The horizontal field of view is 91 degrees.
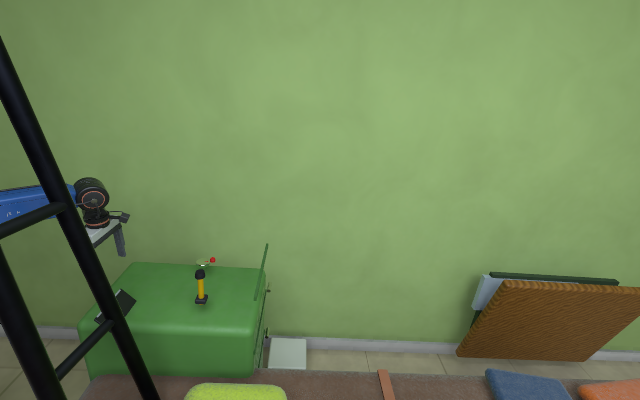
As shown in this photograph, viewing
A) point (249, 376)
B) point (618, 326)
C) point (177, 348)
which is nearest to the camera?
point (177, 348)

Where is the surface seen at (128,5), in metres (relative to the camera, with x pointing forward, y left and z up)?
(1.287, 0.782, 0.794)

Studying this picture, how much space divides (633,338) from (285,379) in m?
2.438

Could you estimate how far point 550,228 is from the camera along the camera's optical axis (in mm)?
1769

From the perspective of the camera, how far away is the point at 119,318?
0.879 meters

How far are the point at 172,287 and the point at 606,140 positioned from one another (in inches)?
85.13

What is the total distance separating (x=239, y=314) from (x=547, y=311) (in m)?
1.598

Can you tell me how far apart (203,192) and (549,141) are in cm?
176.0

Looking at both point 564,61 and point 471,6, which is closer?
point 471,6

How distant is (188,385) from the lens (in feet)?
3.749

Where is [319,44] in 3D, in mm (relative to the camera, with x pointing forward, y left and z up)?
(1369, 2, 675)

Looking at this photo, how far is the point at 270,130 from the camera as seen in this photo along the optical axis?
4.926 ft

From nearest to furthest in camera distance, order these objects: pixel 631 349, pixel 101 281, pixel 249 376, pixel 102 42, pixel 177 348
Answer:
pixel 101 281
pixel 177 348
pixel 249 376
pixel 102 42
pixel 631 349

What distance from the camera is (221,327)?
111.5 cm

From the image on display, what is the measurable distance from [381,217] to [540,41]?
1.070 meters

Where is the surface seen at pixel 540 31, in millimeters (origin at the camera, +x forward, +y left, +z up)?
(1383, -967, 739)

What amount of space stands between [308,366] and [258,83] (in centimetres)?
161.3

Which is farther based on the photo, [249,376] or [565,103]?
[565,103]

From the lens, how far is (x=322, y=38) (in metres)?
1.360

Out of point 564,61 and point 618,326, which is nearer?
point 564,61

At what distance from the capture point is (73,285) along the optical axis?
1.791 metres

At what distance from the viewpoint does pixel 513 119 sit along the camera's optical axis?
1.526 meters

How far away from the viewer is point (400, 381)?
1.241 metres
